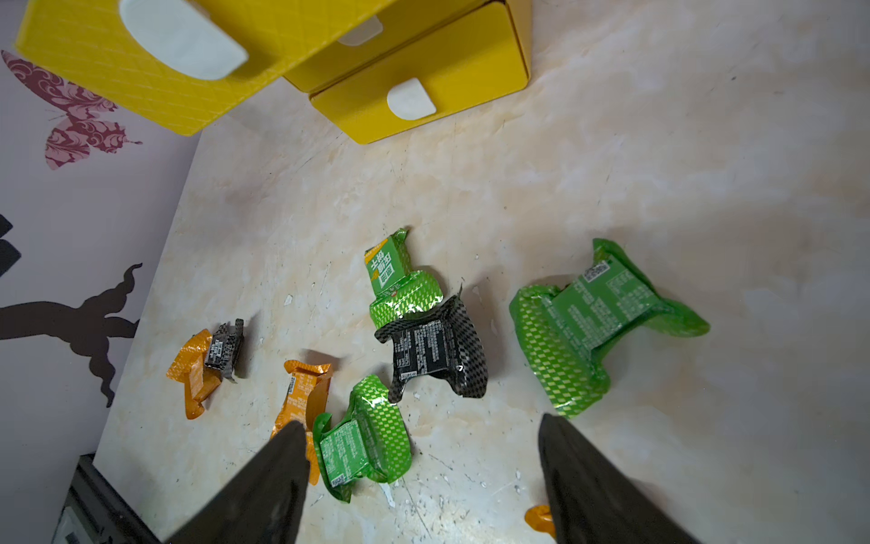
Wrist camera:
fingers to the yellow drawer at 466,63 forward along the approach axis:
20.0 cm
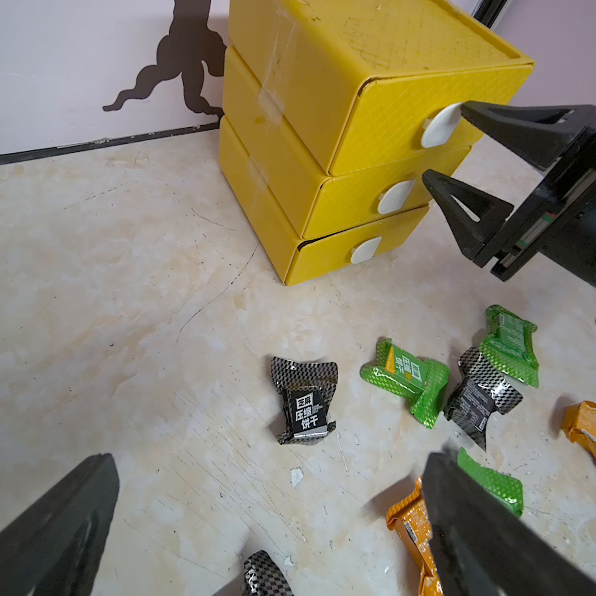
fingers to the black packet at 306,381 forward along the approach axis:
18.7 cm
